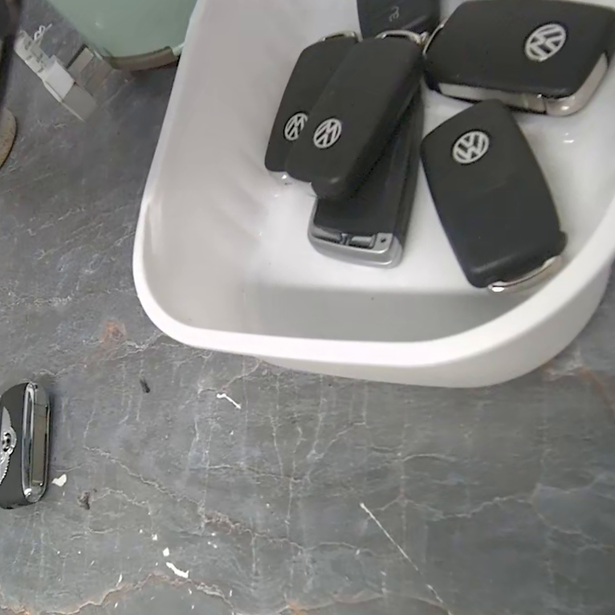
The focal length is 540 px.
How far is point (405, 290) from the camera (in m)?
0.210
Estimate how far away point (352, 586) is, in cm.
19.3
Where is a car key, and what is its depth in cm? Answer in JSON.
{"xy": [491, 196], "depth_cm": 18.4}
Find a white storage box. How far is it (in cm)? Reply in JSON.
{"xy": [240, 290], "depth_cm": 24.2}
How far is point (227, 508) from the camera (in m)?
0.231
